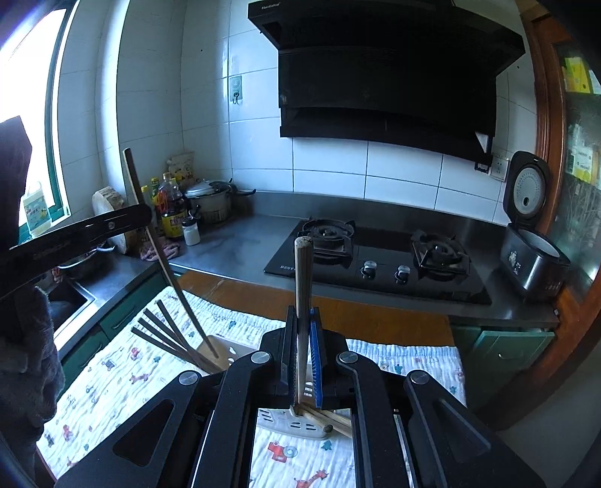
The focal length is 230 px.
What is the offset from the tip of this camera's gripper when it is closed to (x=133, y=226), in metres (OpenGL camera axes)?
(-0.124, 0.058, -0.009)

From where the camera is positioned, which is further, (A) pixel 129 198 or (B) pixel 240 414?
(A) pixel 129 198

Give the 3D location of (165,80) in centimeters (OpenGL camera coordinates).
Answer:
(-68.9, 90.5, -78.1)

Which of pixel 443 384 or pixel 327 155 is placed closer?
pixel 443 384

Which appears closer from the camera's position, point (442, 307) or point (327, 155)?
point (442, 307)

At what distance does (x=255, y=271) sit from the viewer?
704mm

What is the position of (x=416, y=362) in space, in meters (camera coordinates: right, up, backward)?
(0.236, -0.214, -0.387)

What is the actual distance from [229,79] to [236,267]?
90.0cm

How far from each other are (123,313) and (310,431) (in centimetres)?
72.9

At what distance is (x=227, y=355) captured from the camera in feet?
0.995

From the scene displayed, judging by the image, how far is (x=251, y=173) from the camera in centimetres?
105.9

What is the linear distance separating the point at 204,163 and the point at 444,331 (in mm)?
1265

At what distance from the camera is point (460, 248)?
2.317 feet

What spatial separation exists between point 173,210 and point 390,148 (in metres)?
0.929

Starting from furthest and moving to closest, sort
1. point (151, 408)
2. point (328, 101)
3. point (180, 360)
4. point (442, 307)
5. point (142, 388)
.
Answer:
point (328, 101), point (442, 307), point (180, 360), point (142, 388), point (151, 408)

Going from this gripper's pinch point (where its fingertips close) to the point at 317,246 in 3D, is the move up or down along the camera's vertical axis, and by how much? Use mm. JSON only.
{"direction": "up", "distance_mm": 70}

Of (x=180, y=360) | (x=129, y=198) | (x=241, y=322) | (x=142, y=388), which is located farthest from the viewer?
(x=129, y=198)

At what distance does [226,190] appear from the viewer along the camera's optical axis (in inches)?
38.34

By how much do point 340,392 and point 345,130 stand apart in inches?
35.89

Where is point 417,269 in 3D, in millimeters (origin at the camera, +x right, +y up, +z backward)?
(392, -47, -702)

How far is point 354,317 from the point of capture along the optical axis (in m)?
0.519

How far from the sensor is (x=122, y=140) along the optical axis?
69.5 centimetres

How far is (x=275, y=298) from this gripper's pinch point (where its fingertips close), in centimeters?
46.0

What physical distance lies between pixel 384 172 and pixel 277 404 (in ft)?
3.194

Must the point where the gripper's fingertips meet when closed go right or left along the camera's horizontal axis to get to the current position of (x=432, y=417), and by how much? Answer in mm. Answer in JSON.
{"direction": "right", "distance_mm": 37}

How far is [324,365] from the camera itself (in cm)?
7.8

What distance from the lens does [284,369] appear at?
7.6 centimetres
